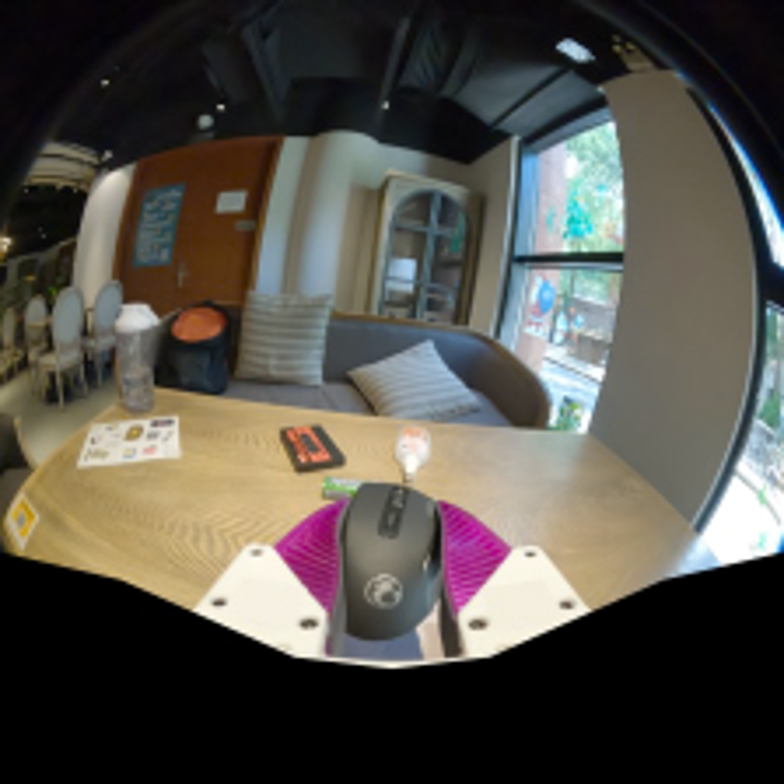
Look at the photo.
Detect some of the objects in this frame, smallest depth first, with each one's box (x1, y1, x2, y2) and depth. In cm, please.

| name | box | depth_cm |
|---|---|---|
| green battery | [322, 476, 360, 500] | 38.8 |
| black and red box | [280, 427, 346, 472] | 46.9 |
| black backpack | [154, 301, 231, 396] | 109.0 |
| striped pillow | [350, 340, 480, 420] | 131.7 |
| striped pillow | [234, 290, 332, 385] | 134.4 |
| gray sofa | [224, 308, 550, 430] | 136.1 |
| glass door cabinet | [371, 175, 480, 326] | 236.2 |
| brown wooden door | [116, 136, 284, 315] | 245.8 |

